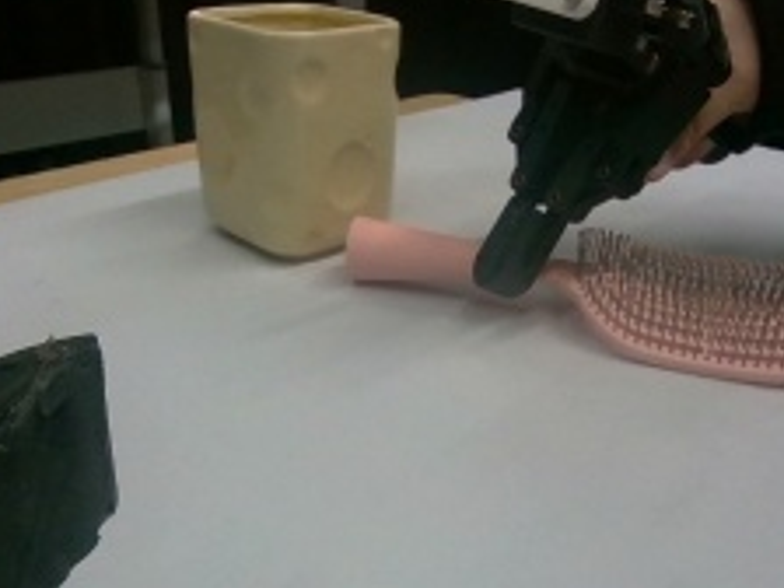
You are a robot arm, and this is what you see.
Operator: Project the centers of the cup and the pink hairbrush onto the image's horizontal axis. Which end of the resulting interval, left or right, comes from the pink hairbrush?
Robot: Right.
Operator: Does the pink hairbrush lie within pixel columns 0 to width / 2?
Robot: No.
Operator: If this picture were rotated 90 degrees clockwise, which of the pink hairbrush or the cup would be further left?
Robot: The pink hairbrush.
